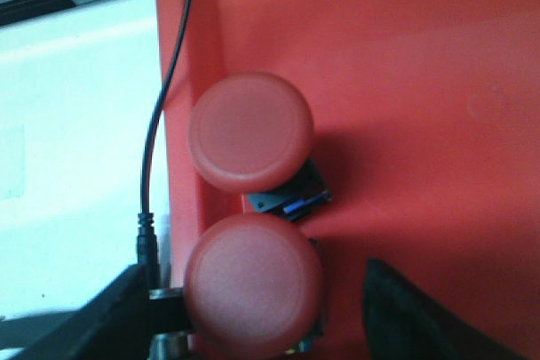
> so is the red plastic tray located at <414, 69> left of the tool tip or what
No
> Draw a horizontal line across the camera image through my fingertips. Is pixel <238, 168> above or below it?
Above
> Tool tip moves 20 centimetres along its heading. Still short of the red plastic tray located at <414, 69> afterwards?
No
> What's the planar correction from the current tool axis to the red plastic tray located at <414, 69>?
Right 7.0 centimetres, then up 4.6 centimetres
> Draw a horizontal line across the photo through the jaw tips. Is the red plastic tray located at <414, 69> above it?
Yes
